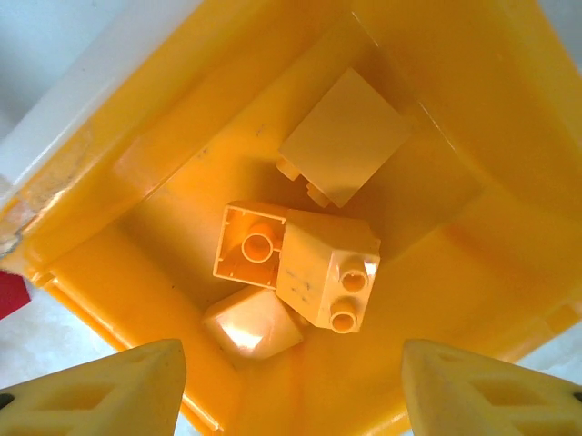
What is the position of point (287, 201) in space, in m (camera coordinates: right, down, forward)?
(-0.002, -0.010, 0.165)

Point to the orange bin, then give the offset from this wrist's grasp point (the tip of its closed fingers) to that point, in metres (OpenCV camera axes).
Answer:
(455, 109), offset (0.063, -0.079, 0.045)

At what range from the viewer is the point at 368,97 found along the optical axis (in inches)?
4.79

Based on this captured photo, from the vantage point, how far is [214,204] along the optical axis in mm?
167

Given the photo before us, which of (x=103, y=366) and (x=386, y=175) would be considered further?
(x=386, y=175)

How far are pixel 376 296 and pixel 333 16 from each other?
0.119m

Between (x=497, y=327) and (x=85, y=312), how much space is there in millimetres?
147

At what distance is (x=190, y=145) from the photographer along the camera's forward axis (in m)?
0.145

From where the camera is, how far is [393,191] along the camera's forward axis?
0.533ft

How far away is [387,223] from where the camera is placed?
0.166 metres

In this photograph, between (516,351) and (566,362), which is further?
(566,362)

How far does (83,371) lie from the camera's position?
72 mm

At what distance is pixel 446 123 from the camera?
0.151 m

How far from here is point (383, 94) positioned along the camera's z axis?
15.2 centimetres

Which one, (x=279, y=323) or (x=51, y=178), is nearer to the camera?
(x=51, y=178)

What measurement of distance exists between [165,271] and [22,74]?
0.360ft

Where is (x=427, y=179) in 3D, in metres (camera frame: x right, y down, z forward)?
(0.061, -0.019, 0.160)

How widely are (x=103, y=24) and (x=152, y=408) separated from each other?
15.5cm
